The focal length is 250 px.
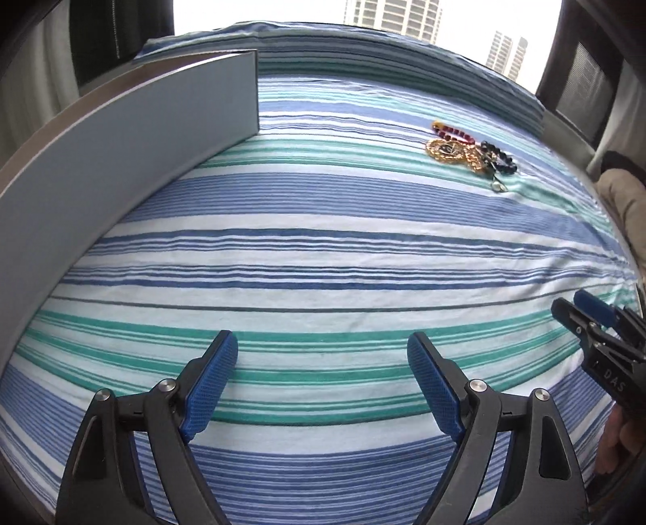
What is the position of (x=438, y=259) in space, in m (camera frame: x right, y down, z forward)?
(0.081, -0.005, 0.159)

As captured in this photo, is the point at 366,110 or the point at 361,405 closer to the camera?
the point at 361,405

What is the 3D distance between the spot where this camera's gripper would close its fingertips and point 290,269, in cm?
4.0

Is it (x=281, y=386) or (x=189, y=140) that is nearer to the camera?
(x=281, y=386)

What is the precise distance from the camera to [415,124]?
0.961 feet

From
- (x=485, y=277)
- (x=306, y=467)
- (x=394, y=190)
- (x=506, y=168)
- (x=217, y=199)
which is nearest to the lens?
(x=306, y=467)

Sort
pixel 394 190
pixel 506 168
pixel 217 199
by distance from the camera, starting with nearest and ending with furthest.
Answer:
pixel 217 199, pixel 394 190, pixel 506 168

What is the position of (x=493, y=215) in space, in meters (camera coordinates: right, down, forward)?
(0.169, -0.050, 0.198)

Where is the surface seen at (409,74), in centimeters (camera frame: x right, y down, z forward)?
(20.2, -44.2, 42.1)

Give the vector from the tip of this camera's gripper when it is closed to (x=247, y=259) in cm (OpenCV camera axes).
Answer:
(-4.5, -3.9, 1.6)

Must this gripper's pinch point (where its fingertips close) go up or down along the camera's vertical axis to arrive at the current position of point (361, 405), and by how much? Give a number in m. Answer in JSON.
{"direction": "down", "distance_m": 0.032}

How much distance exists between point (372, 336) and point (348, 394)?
0.110 ft

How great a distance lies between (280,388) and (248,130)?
0.776 feet

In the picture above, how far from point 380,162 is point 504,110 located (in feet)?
1.970

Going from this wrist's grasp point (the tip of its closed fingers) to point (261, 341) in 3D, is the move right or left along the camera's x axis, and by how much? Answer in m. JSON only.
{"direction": "left", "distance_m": 0.030}

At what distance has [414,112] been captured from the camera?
0.328 m

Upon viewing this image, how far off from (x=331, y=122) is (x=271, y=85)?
0.202 meters

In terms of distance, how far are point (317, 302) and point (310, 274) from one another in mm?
19

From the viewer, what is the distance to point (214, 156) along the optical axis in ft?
0.690

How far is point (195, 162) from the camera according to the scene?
0.639ft

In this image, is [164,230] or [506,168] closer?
[164,230]

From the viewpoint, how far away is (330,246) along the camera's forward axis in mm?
158

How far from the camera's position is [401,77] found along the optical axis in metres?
0.427

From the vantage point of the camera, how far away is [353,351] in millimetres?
121

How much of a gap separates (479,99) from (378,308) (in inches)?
26.36

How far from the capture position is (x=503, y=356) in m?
0.121

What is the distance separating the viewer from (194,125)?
0.169m
